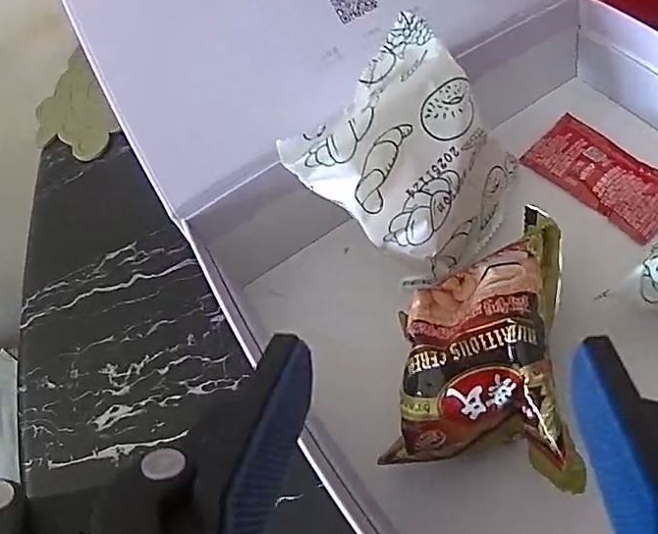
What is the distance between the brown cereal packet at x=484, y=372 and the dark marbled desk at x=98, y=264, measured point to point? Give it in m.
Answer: 0.23 meters.
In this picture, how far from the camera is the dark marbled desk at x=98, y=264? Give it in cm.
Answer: 33 centimeters.
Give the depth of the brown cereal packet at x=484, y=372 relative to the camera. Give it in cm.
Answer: 18 centimeters.
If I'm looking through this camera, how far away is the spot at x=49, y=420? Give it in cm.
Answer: 28 centimeters.
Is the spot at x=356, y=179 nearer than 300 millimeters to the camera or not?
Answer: Yes.
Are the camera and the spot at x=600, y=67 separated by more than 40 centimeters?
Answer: No.
